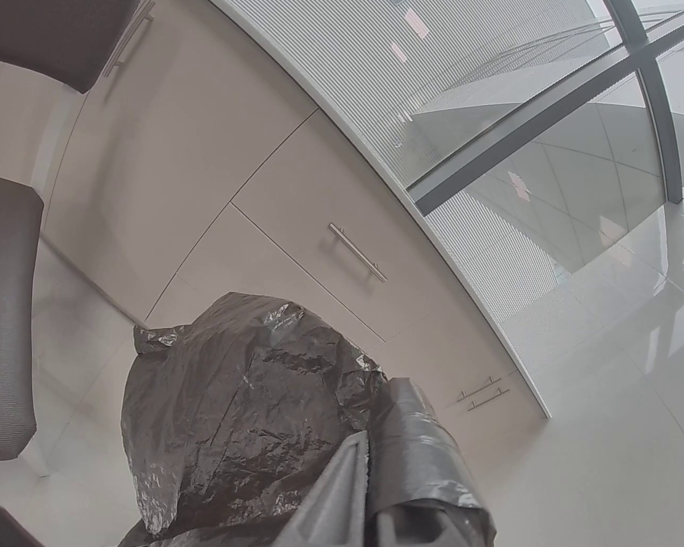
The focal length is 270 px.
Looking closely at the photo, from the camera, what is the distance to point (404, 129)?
0.900 metres

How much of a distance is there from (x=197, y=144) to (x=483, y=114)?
36.38 inches

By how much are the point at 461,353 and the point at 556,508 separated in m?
0.685

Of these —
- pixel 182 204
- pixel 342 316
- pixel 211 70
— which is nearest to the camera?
pixel 211 70

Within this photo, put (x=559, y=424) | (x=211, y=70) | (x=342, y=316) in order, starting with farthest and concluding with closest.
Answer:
1. (x=559, y=424)
2. (x=342, y=316)
3. (x=211, y=70)

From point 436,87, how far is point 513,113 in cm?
29.1

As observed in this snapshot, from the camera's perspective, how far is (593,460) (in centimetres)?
55.0

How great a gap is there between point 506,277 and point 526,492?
89.1 cm

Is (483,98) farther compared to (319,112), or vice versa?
(483,98)

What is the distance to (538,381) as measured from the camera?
90.6cm

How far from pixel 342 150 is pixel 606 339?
1.193 m

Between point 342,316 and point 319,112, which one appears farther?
point 342,316

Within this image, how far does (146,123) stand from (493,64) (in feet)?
3.402

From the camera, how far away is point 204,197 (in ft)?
1.546

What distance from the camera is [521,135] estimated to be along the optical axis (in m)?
0.734

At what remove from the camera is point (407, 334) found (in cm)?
61.2

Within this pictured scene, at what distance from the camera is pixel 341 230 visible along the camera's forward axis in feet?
1.585

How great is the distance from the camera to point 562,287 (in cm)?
109.1

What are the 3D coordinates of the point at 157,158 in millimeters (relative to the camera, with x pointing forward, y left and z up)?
(433, 334, 212)

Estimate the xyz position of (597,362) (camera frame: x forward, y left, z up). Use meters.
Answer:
(0.758, -0.980, -0.328)

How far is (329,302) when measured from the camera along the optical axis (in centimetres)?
57.8

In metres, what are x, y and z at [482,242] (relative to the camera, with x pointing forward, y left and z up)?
(1.045, -0.575, 0.135)
